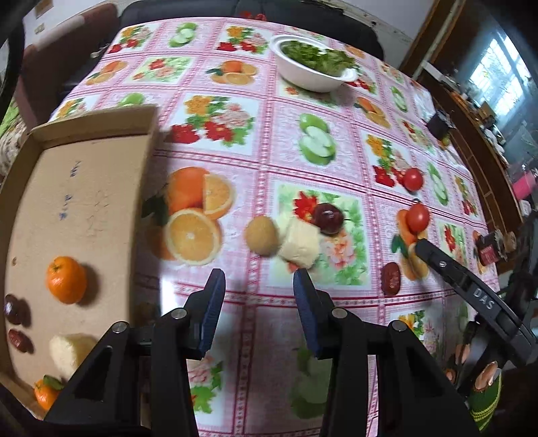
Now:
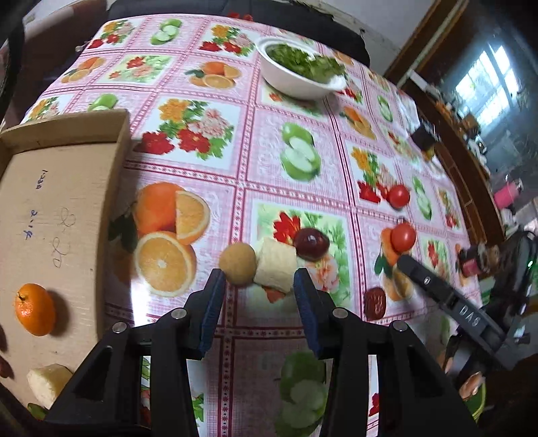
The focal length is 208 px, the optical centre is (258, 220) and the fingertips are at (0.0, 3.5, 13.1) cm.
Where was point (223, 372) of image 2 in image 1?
[244, 339]
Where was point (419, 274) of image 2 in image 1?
[435, 257]
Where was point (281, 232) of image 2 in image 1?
[301, 209]
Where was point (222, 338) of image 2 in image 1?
[244, 305]
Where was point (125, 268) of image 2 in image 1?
[157, 240]
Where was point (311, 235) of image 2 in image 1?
[329, 210]
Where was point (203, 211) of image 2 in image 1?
[228, 190]
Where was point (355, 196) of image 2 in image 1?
[370, 179]
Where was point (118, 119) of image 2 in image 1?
[148, 114]
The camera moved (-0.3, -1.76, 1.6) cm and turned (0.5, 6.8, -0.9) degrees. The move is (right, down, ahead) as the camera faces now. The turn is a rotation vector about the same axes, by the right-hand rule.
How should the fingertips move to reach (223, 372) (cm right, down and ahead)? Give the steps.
Match in image 1: (244, 339)
Lens distortion: too large to triangulate
Depth ≈ 11.3 cm
Right of the camera ≈ -2.5 cm
Down from the camera ≈ 10.5 cm
Offset = (right, down, depth) − fingertips = (-2.5, 10.5, 11.3) − (0.0, 3.5, 13.1) = (-2.5, 7.0, -1.8) cm
Between the fingers? no
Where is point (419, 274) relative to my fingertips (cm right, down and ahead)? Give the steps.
Match in image 1: (435, 257)
Lens distortion: too large to triangulate
Depth ≈ 13.8 cm
Right of the camera ≈ 14.3 cm
Down from the camera ≈ 4.8 cm
Offset = (right, down, depth) − fingertips = (14.3, 4.8, 13.8) − (0.0, 3.5, 13.1) = (14.3, 1.3, 0.7) cm
Between the fingers? no
